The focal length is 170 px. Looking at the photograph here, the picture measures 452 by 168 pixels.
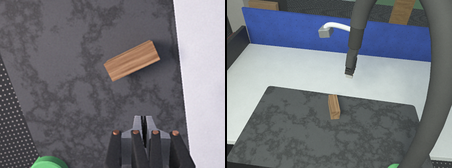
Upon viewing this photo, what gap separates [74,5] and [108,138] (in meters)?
0.29

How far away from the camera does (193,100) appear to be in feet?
1.12

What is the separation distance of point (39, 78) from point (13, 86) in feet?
0.20

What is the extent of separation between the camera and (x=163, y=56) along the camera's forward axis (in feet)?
1.06

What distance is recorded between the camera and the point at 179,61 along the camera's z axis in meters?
0.32

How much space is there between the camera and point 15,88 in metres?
0.38

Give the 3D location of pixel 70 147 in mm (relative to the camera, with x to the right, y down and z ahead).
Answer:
(-96, 150, 412)

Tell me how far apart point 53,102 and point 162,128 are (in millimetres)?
246

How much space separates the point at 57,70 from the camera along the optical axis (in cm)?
35.9

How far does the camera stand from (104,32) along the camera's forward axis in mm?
325

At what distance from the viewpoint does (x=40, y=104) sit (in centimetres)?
38.7

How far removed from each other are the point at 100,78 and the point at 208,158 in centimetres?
31.7

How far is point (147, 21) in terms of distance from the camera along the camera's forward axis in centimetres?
30.8

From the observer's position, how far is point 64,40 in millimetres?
339

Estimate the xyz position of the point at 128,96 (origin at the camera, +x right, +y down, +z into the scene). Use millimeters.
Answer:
(34, 26, 357)

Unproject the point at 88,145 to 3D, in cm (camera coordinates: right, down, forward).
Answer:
(-5.4, 14.5, 40.5)
